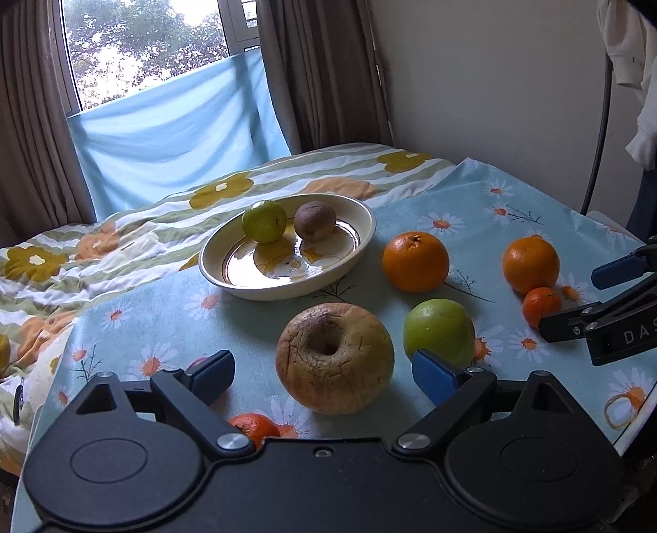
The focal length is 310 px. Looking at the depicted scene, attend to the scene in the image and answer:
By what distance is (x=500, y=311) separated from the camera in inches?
9.29

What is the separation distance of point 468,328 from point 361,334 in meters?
0.076

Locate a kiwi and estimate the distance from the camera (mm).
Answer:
(315, 220), 339 mm

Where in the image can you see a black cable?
(603, 123)

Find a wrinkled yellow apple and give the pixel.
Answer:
(335, 357)

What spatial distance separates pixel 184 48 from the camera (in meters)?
1.101

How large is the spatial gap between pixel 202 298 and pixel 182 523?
12.13 inches

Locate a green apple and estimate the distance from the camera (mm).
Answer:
(438,332), 183 mm

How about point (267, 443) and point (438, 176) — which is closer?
point (267, 443)

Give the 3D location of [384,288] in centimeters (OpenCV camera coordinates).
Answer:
(5.7, 0.4, 28.6)

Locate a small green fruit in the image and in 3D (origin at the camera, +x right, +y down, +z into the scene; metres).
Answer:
(264, 222), at (-0.069, -0.073, 0.348)

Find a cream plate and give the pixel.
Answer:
(288, 289)

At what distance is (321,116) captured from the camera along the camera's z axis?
54.78 inches

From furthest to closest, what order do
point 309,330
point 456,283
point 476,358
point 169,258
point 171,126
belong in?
point 171,126 → point 169,258 → point 456,283 → point 476,358 → point 309,330

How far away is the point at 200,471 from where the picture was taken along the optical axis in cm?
5.0

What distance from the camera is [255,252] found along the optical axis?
365 millimetres

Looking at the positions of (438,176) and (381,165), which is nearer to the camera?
(438,176)

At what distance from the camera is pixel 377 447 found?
0.061 m

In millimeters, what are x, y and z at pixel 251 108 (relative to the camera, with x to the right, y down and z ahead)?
(-381, -932, 1397)

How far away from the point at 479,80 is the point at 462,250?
0.905 meters

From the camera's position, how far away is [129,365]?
0.848 ft

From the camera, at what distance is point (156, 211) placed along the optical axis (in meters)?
1.055

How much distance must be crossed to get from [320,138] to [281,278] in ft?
4.513
